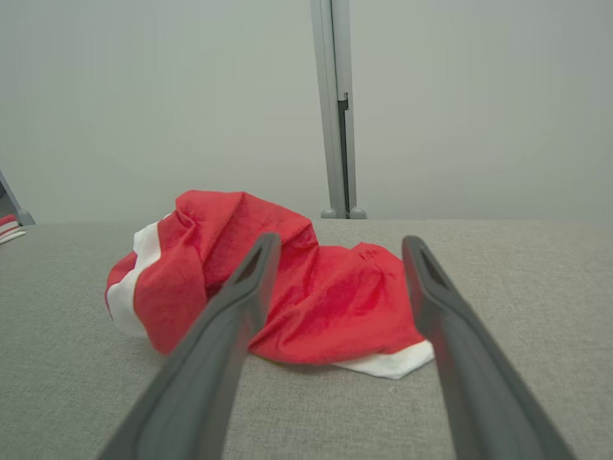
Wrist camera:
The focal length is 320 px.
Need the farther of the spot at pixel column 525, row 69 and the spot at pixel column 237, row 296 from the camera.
the spot at pixel column 525, row 69
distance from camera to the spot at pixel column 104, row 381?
24.0 cm
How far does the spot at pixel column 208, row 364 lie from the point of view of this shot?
6.6 cm
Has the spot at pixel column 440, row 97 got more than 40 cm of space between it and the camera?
yep
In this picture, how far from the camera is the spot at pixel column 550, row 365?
19.3 cm
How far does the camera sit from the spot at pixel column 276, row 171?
72.9 cm
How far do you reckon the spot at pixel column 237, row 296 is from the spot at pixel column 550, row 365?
22.9 cm
